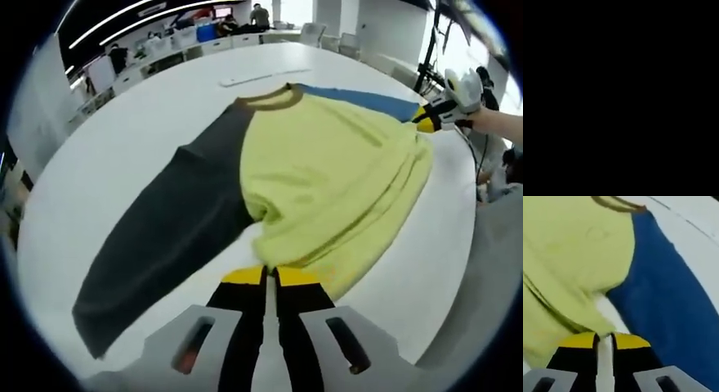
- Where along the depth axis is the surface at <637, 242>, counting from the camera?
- Roughly 21.6 centimetres from the viewpoint.
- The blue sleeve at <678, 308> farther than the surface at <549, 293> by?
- 4.1 centimetres, approximately.
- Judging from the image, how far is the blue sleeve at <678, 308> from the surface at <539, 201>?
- My estimate is 30.5 centimetres.
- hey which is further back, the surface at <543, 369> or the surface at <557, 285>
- Looks like the surface at <557, 285>.
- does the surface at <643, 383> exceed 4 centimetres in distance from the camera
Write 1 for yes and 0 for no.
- 1
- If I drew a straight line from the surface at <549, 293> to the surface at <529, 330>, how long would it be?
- Looks like 4.1 centimetres.
